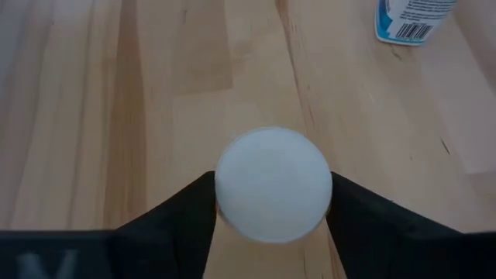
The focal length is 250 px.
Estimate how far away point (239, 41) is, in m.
0.203
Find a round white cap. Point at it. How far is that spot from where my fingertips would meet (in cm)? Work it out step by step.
Where the fingertips would meet: at (273, 185), depth: about 11.0 cm
Round white cap: at (273, 173), depth: about 9.3 cm
Ahead = object depth - fingertip depth = 9.3 - 11.0 = -1.7 cm
Right of the fingertips: about -0.1 cm
Down from the fingertips: about -0.7 cm
Total distance = sqrt(ahead^2 + right^2 + down^2) = sqrt((-1.7)^2 + (-0.1)^2 + (-0.7)^2) = 1.8 cm
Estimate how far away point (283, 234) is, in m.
0.088
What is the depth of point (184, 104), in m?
0.185
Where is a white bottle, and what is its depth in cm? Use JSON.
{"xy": [408, 18], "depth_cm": 17.1}
